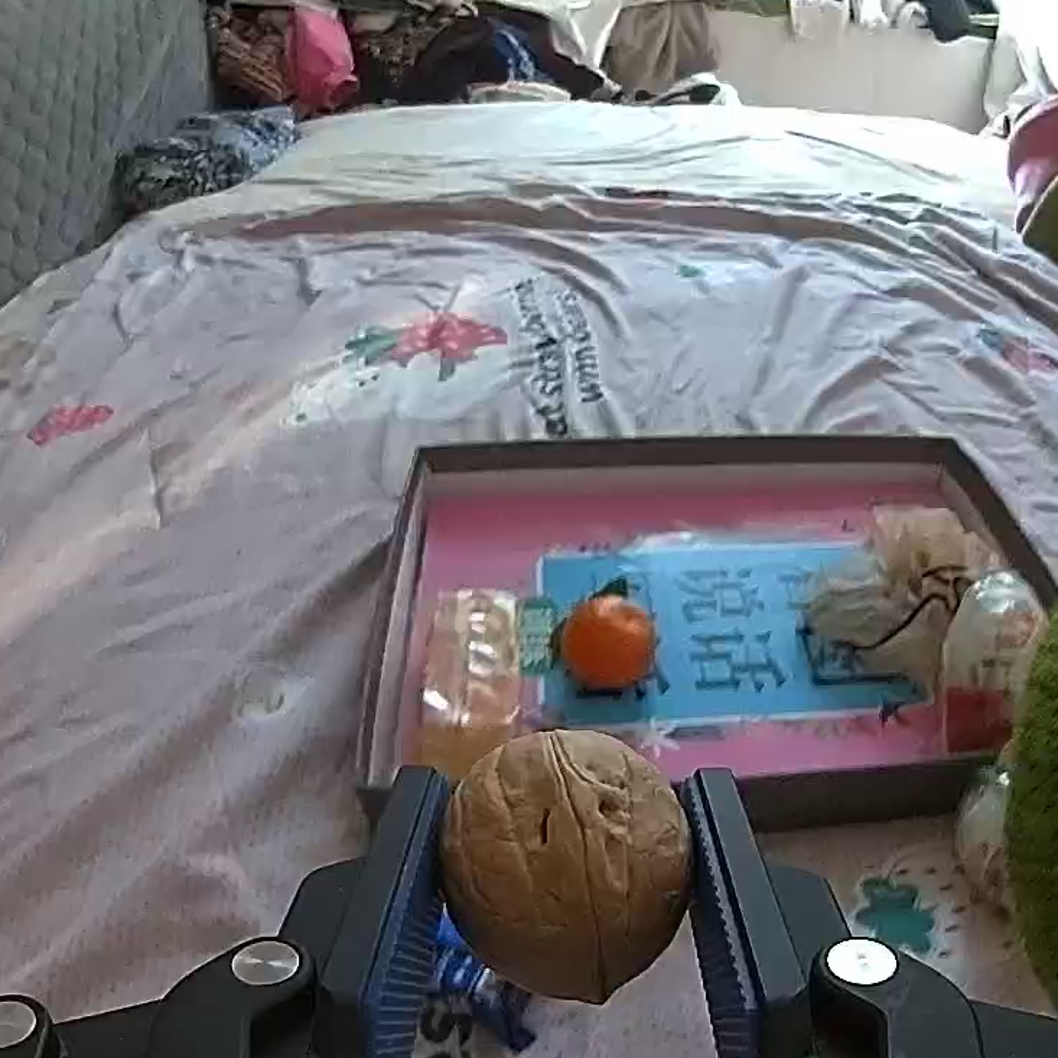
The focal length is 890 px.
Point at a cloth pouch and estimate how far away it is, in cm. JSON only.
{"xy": [878, 592], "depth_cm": 37.7}
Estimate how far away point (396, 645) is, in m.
0.375
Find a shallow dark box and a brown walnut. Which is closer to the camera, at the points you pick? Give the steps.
Shallow dark box: at (686, 458), depth ≈ 48.0 cm
Brown walnut: at (563, 869), depth ≈ 9.7 cm
Comparison: 9.7 < 48.0
Closer to the camera: brown walnut
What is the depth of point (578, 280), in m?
0.706
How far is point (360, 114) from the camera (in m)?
1.524
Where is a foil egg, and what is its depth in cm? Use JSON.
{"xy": [989, 643], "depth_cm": 30.8}
